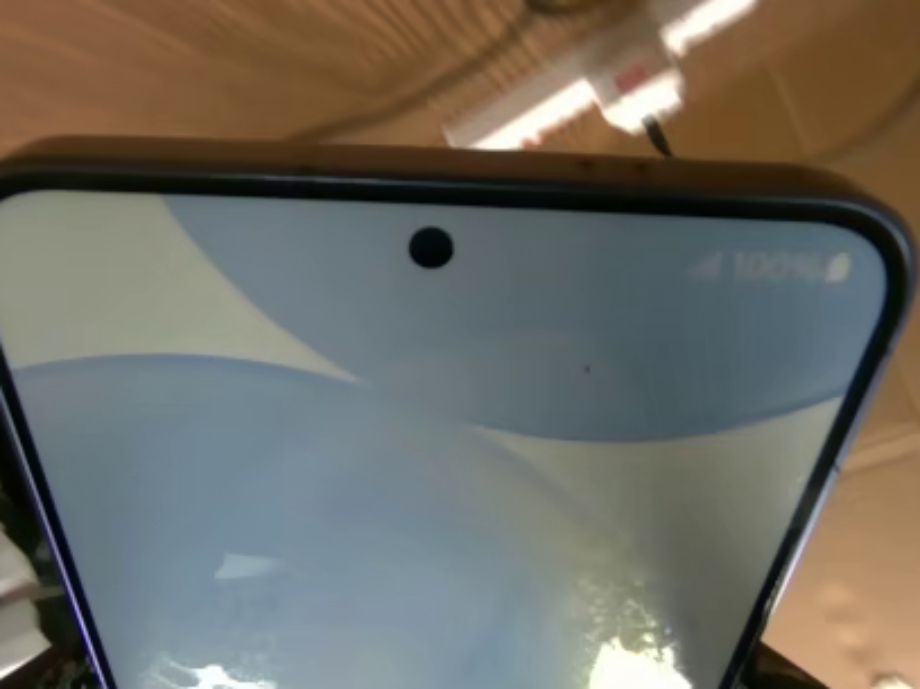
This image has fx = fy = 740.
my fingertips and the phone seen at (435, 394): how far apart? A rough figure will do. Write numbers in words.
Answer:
five centimetres
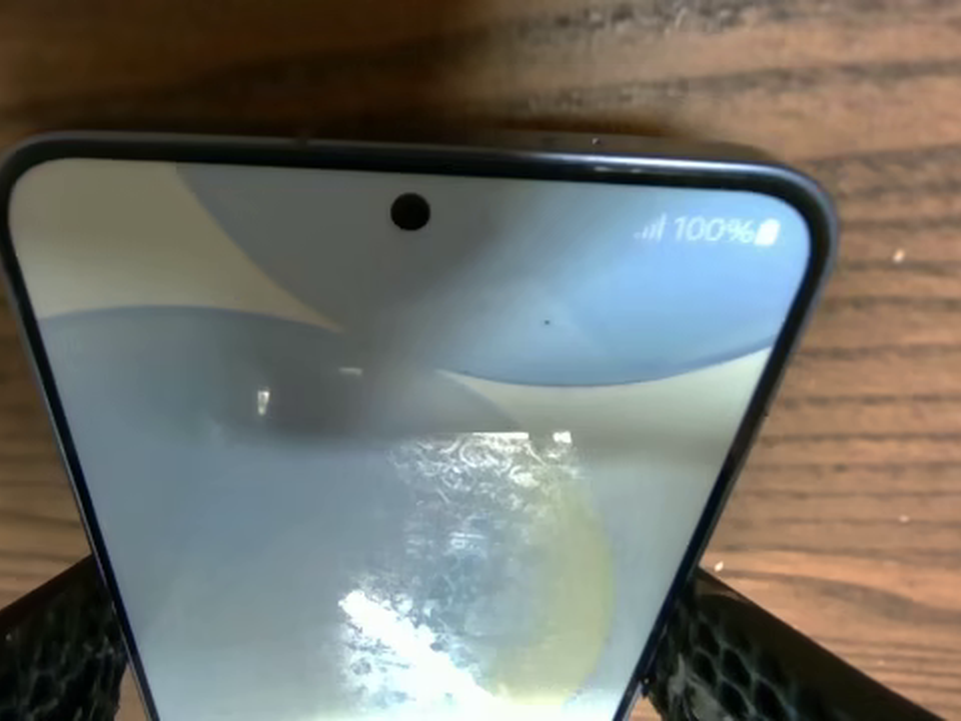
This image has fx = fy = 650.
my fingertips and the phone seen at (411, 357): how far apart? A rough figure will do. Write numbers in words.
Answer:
four centimetres
